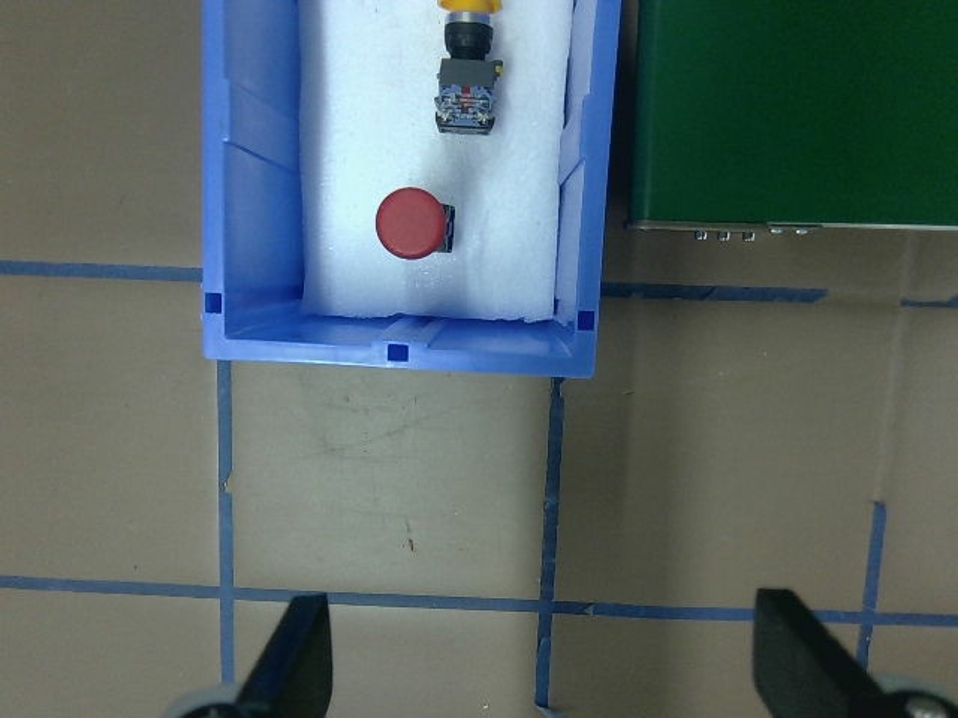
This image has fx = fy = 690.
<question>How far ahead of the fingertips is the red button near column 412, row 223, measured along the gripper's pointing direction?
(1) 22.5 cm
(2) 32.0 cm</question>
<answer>(1)</answer>
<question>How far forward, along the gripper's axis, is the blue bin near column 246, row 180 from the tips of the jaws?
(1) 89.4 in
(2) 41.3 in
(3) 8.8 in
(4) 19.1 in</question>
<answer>(3)</answer>
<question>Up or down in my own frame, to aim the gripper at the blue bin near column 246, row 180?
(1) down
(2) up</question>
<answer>(2)</answer>
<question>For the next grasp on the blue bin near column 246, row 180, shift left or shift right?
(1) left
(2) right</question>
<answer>(1)</answer>
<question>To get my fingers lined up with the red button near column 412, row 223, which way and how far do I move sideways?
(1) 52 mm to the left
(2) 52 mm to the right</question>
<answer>(1)</answer>
